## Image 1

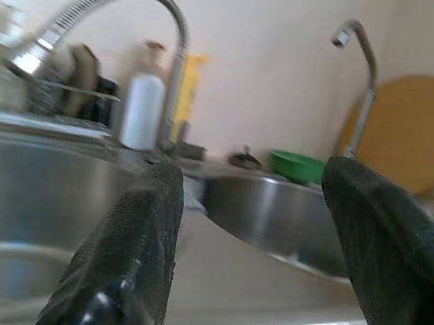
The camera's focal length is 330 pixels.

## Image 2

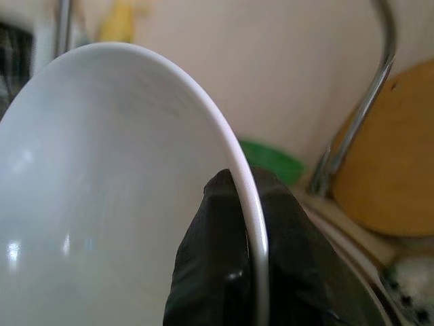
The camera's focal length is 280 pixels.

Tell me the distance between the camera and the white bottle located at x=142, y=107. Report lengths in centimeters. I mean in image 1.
57.2
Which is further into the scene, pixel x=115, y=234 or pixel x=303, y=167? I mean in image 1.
pixel x=303, y=167
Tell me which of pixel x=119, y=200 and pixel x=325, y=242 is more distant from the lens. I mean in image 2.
pixel x=119, y=200
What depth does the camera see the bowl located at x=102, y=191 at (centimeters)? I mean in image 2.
13.4
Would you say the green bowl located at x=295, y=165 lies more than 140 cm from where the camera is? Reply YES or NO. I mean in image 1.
NO
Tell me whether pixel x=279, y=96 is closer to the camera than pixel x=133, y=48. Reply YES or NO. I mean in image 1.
NO
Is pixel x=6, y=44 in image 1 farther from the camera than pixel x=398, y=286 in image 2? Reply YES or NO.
YES
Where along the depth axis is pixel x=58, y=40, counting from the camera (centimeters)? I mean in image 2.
34.8
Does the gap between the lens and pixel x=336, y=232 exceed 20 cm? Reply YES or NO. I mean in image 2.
YES
